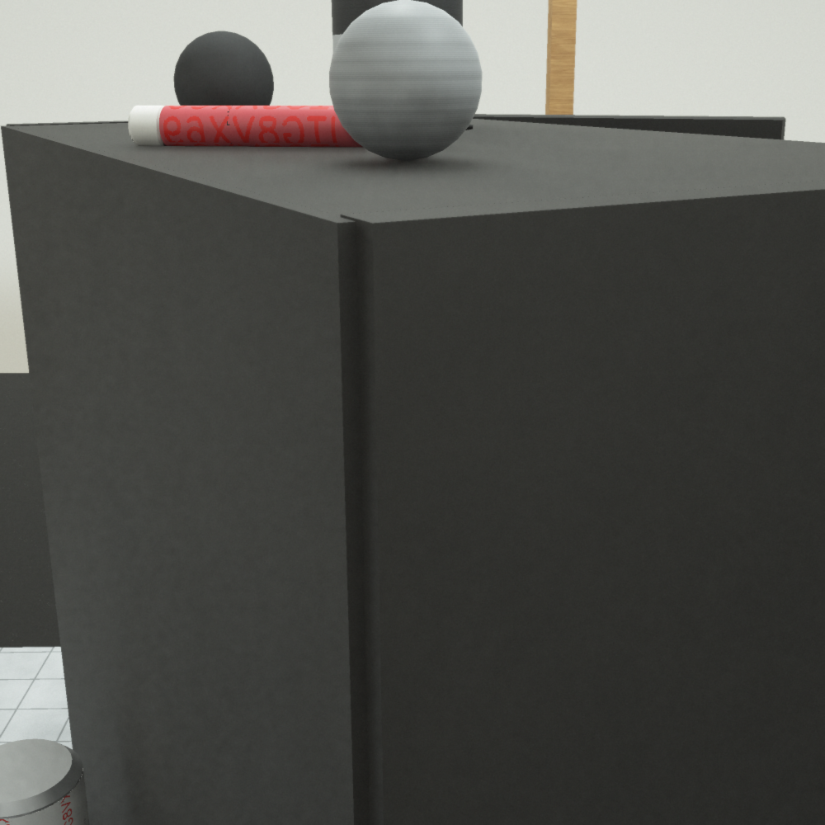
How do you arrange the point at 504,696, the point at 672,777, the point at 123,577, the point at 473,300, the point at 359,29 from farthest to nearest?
the point at 123,577 → the point at 359,29 → the point at 672,777 → the point at 504,696 → the point at 473,300

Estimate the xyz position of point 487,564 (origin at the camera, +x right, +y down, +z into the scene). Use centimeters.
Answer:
(1.4, 2.9, 21.3)

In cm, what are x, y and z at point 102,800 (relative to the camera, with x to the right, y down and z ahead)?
(-15.7, 19.7, 55.8)

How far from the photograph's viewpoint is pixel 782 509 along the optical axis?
248 mm

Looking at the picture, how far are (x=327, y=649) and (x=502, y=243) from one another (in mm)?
89

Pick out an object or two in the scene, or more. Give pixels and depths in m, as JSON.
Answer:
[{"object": "ball", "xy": [223, 72], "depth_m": 0.424}]

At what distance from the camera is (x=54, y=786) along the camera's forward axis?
1.510 feet

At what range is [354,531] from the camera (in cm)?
20.5

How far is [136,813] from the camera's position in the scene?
18.41 inches

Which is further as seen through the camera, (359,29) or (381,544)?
(359,29)

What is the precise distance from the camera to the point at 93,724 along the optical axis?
547 millimetres

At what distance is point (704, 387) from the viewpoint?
0.227 metres

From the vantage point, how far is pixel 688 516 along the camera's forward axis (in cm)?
23.5

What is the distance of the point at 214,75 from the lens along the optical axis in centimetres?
42.3

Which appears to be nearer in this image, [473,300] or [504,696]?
[473,300]

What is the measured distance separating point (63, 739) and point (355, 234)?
62.8 centimetres

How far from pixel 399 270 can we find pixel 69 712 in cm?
52.1

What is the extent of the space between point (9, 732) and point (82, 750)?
0.158 metres
